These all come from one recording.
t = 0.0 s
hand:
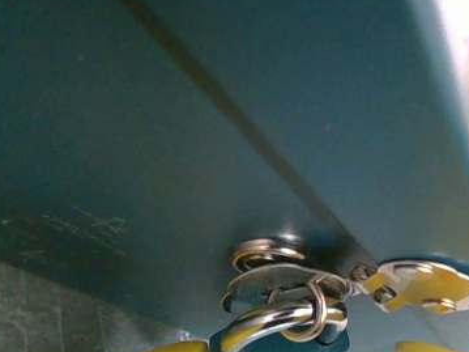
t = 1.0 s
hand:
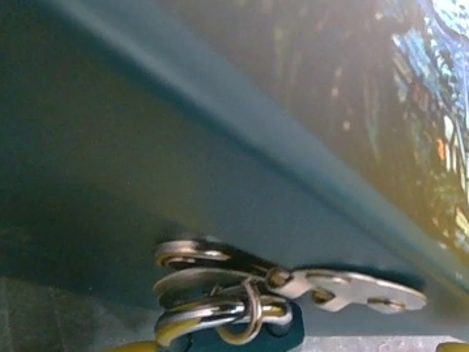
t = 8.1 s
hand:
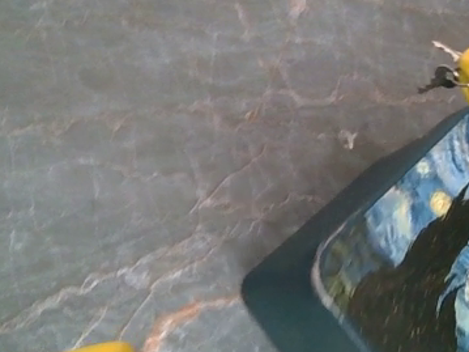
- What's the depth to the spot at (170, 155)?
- Depth: 9.7 inches.
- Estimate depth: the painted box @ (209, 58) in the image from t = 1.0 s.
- Estimated at 1.6 inches.
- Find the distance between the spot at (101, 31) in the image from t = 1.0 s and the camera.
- Maybe 1.4 inches.
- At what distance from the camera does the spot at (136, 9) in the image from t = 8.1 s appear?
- The spot at (136, 9) in the image from t = 8.1 s sits about 10.3 inches away.
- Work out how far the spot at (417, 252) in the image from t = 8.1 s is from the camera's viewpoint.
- Roughly 7.5 inches.
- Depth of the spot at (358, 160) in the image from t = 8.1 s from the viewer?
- 11.3 inches, roughly.
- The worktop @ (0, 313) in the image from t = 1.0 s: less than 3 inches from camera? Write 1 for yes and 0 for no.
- 0
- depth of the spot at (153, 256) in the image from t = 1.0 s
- That's 3.0 inches.
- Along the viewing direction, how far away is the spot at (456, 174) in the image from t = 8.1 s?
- Approximately 8.2 inches.
